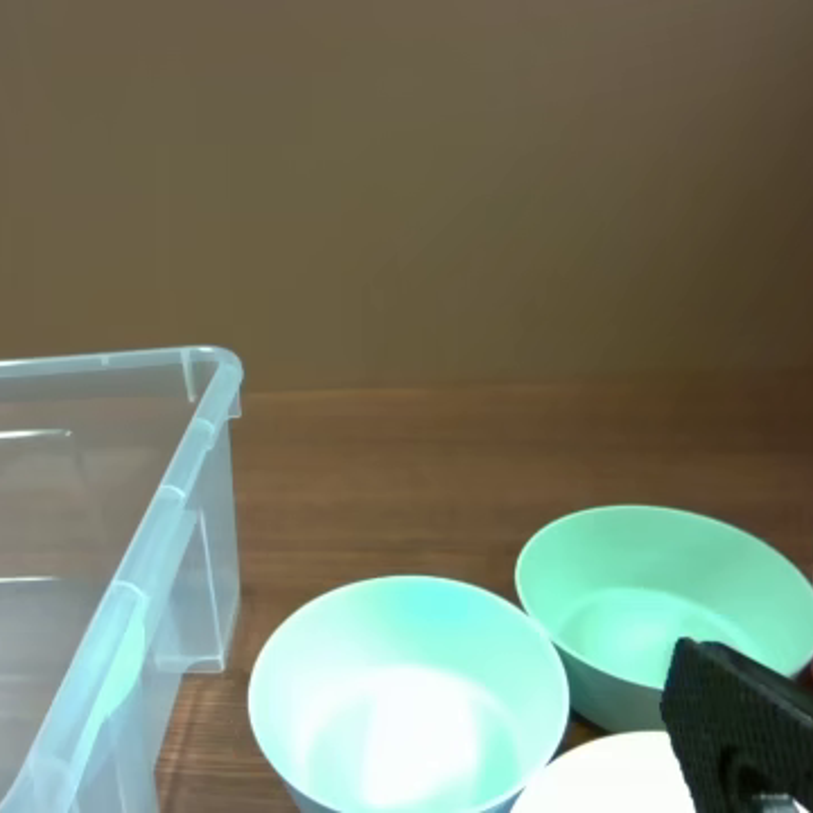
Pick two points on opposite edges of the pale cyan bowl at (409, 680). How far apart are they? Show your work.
Actual size ≈ 11.7 cm
Edges: (249, 694), (565, 694)
Size in pixels = 565 - 249 = 316 px
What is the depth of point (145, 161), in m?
0.568
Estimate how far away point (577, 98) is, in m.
0.524
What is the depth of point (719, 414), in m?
0.537
